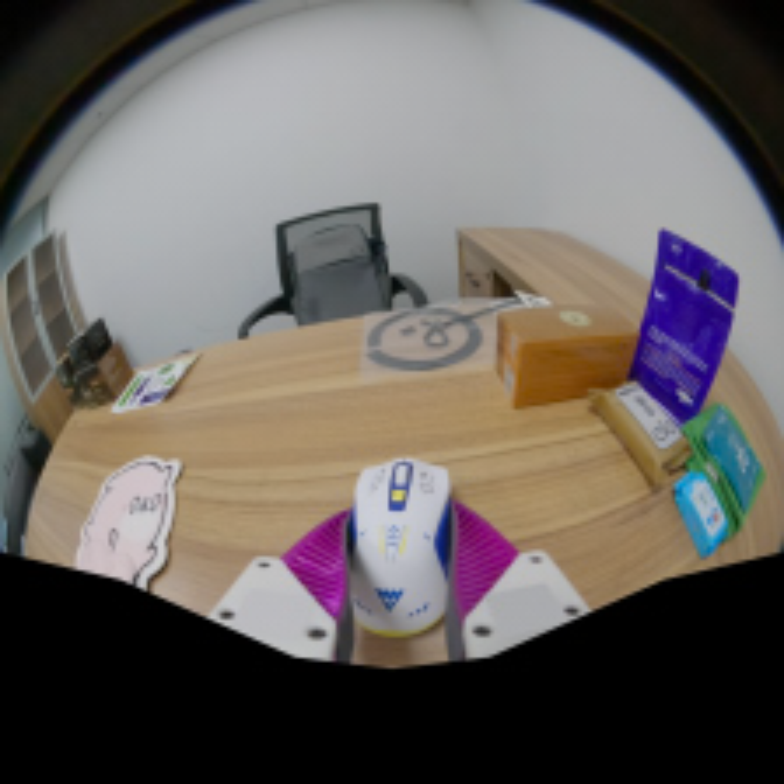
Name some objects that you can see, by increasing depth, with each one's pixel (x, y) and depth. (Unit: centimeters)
brown cardboard box: [561, 351]; 24.7 cm
clear plastic bag: [446, 334]; 41.2 cm
white green card: [148, 386]; 44.4 cm
wooden cabinet: [477, 278]; 91.8 cm
black mesh office chair: [330, 264]; 96.1 cm

